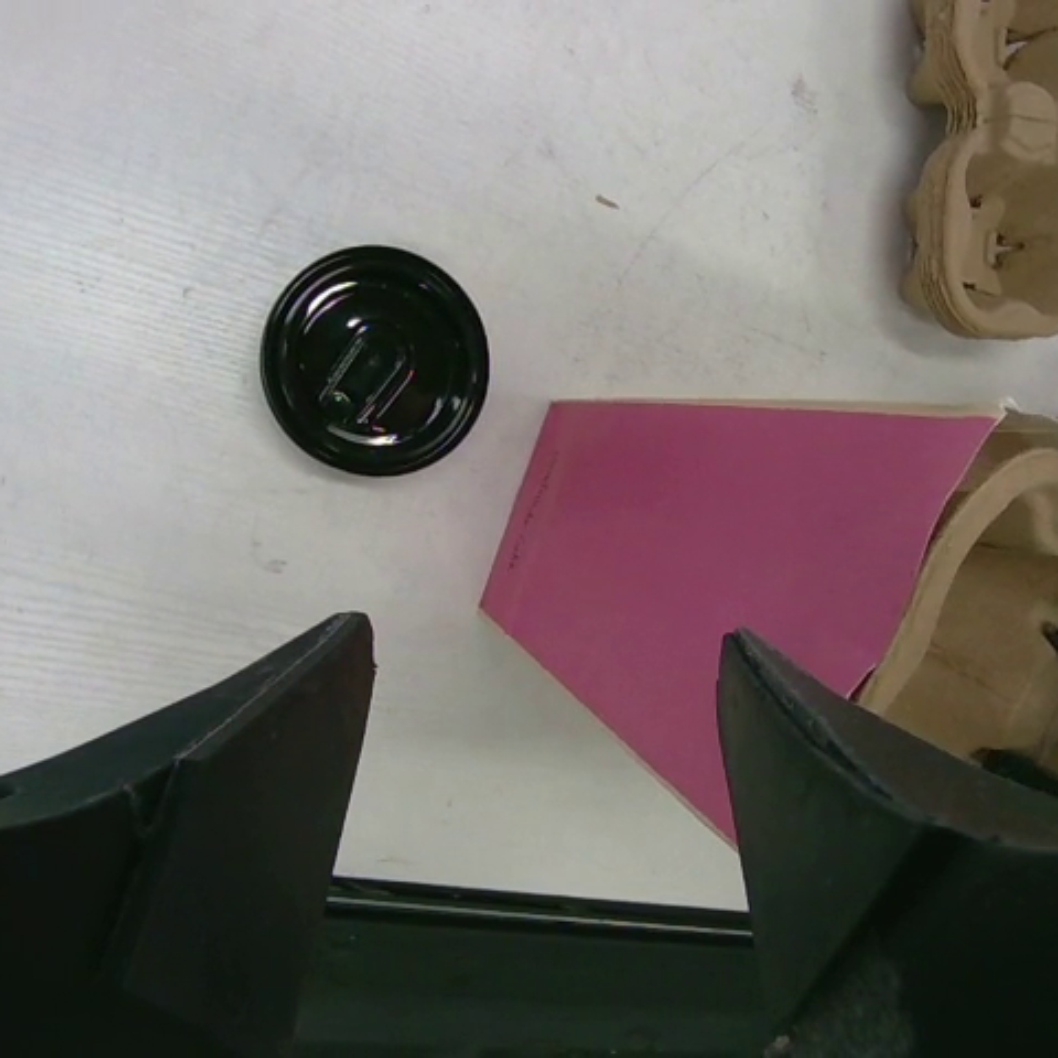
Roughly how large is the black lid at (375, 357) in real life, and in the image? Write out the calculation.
Real size ≈ 9.0 cm
Opposite edges: (375, 247), (375, 474)
Apparent size = 474 - 247 = 227 px
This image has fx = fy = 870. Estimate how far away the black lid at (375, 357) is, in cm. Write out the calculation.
Distance from the camera = focal length * real size / apparent size = 870 * 9.0 / 227 = 34.5 cm
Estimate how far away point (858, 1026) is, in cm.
7.5
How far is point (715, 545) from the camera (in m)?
0.23
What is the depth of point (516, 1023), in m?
0.45
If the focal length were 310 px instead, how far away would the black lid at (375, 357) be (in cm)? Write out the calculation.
Distance from the camera = focal length * real size / apparent size = 310 * 9.0 / 227 = 12.3 cm
